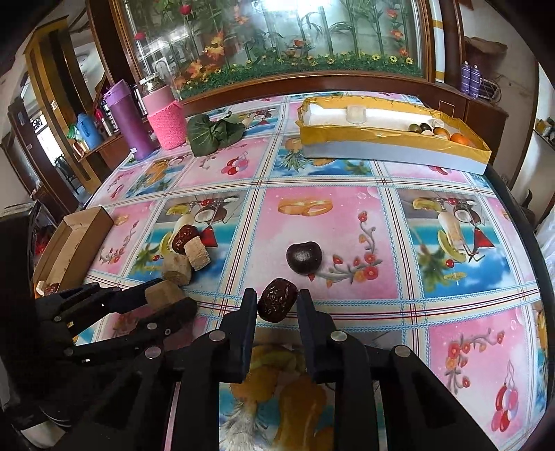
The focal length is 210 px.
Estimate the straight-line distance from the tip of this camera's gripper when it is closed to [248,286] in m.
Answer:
0.045

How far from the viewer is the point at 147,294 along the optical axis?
14.8cm

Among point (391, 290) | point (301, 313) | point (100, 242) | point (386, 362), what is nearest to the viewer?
point (386, 362)

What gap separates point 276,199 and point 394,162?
0.543 ft

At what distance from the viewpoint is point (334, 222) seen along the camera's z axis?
0.191 m

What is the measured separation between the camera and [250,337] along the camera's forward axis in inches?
3.37

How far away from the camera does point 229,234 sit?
0.680 ft

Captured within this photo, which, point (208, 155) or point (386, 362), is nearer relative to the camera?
point (386, 362)

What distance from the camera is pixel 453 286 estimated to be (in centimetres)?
12.5

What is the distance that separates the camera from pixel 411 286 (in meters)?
0.137

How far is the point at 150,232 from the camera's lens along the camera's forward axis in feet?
0.785

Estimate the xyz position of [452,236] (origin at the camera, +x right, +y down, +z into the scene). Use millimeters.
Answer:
(172, -3, 152)

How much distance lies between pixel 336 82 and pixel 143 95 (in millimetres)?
1001

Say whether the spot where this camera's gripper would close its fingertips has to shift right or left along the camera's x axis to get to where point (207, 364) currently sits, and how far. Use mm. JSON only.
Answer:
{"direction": "left", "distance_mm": 24}

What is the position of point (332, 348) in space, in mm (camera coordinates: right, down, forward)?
(23, 43, 73)

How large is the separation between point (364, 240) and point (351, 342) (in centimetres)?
11.9

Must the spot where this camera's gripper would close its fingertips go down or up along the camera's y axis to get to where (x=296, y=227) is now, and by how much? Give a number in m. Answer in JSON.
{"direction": "up", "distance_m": 0.048}

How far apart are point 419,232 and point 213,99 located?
1.325 metres

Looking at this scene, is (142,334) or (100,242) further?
(100,242)

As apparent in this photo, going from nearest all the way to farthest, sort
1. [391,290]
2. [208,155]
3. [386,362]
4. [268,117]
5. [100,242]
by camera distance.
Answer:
[386,362], [391,290], [100,242], [208,155], [268,117]

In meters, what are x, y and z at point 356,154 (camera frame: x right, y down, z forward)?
(0.104, -0.107, 0.240)

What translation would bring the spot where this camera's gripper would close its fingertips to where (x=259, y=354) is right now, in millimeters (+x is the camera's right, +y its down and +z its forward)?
(-11, 43, 2)

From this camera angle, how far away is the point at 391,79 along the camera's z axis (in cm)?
78.4

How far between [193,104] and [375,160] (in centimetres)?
130.0

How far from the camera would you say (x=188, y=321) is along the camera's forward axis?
0.502ft

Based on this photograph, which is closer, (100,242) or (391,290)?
(391,290)

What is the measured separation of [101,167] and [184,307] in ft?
7.643
